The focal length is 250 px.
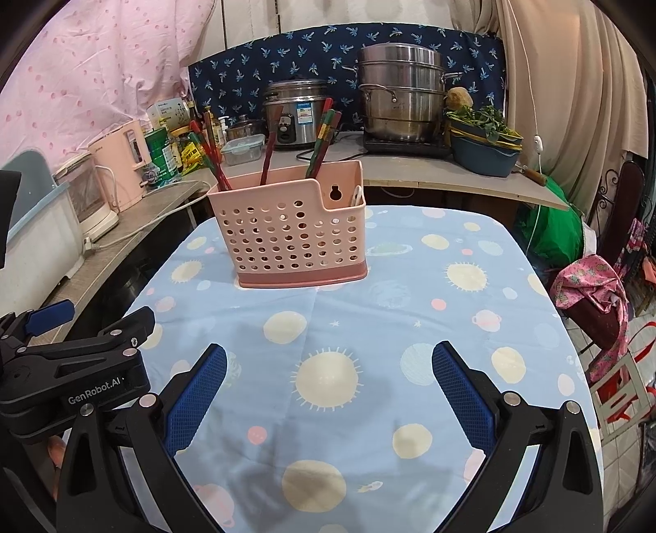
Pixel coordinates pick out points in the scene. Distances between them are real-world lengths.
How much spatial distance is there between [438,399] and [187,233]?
740 mm

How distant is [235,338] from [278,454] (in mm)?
149

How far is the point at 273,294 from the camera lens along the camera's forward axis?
337 millimetres

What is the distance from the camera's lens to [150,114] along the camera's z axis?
72.2cm

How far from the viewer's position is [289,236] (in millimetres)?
301

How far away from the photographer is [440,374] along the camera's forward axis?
0.324ft

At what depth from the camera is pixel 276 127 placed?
74.3cm

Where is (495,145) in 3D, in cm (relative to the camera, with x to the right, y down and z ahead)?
(43.3, -33.9, 49.6)

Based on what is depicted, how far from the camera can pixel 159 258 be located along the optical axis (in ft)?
2.015

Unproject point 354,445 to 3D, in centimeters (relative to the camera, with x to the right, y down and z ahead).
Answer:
(2.1, 14.7, 18.3)

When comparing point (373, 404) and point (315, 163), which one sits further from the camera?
point (315, 163)

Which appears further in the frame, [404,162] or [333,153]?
[333,153]

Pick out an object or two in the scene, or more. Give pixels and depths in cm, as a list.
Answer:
- rice cooker (295,113): 70.6 cm
- pink perforated utensil holder (293,234): 29.4 cm
- blue planet-print cloth (369,312): 29.5 cm

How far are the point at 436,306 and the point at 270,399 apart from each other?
215 millimetres

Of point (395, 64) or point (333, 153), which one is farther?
point (333, 153)

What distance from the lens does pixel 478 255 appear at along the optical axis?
14.10 inches

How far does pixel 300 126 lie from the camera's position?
2.414 feet

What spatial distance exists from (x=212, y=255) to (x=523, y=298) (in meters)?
0.509
